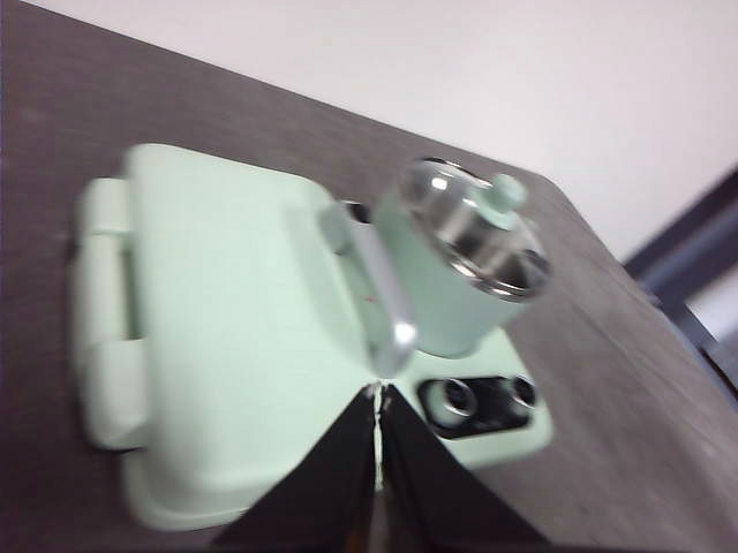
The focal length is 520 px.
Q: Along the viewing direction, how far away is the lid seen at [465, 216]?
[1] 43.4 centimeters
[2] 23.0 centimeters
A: 1
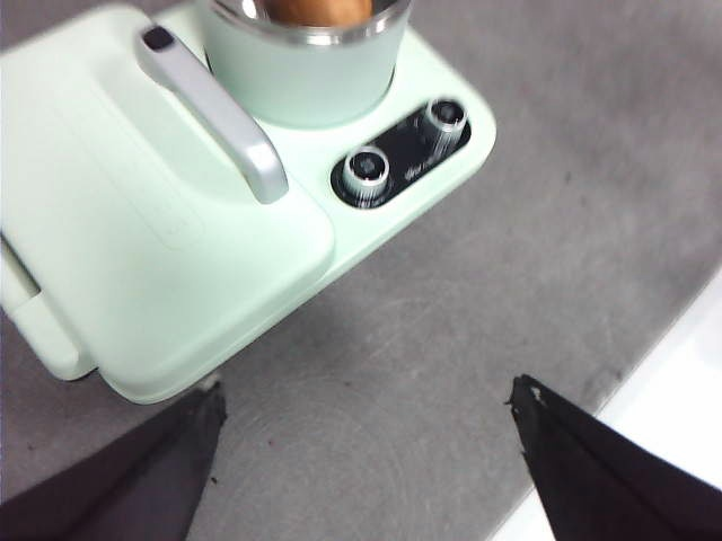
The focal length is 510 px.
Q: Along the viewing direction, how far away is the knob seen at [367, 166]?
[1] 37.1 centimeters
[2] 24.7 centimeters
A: 1
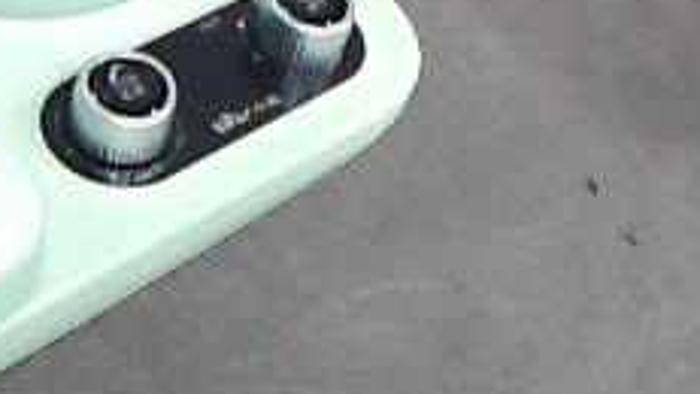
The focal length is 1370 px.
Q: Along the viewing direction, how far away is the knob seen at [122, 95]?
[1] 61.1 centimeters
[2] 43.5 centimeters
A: 2
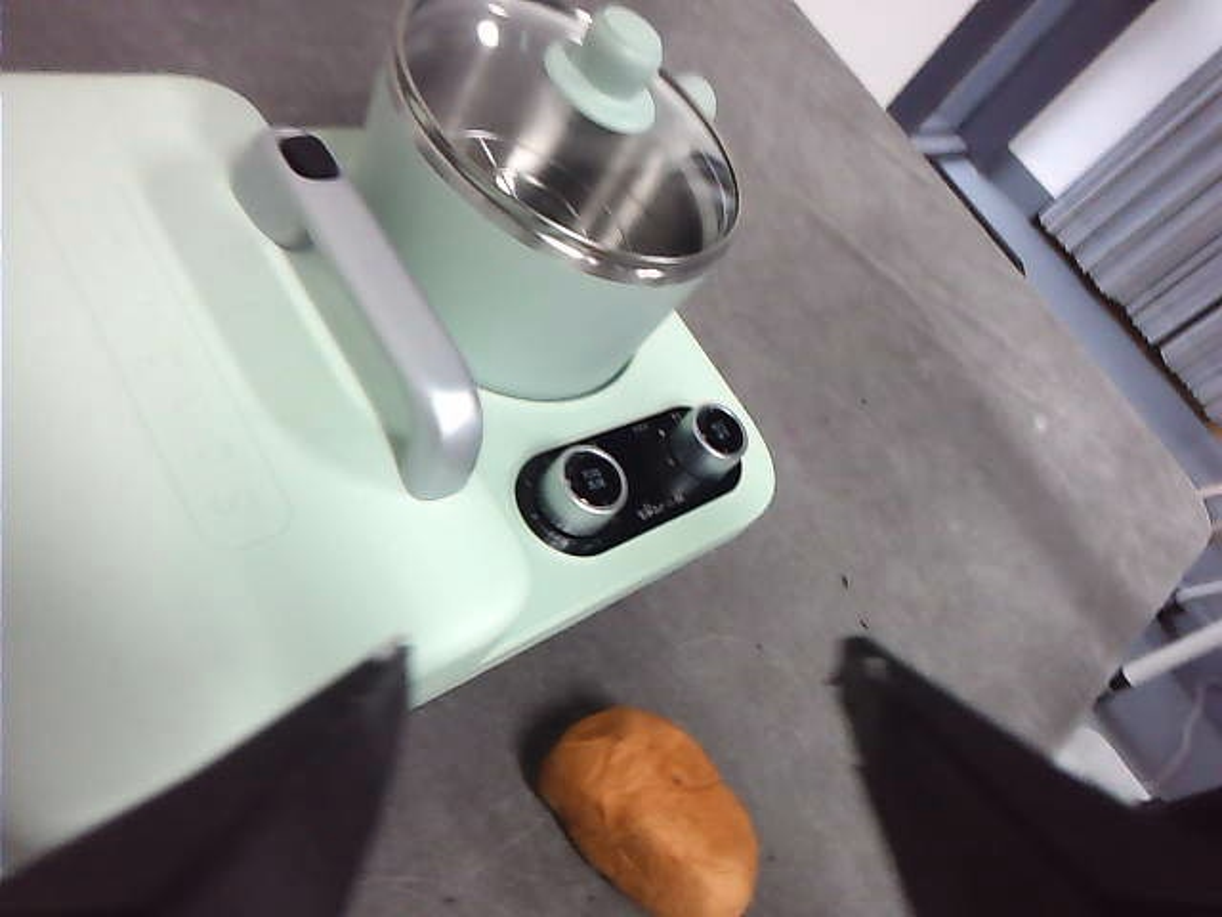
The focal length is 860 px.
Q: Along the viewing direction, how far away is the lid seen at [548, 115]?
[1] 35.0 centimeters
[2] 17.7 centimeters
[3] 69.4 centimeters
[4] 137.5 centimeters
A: 1
